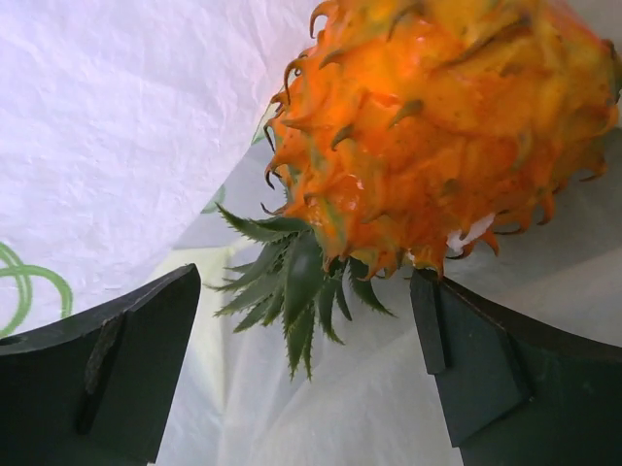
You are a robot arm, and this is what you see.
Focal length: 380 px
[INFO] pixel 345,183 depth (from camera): 10.2 cm
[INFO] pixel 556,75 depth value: 9.2 cm
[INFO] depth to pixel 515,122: 9.3 cm
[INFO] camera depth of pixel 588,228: 14.0 cm
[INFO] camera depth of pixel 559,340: 7.9 cm
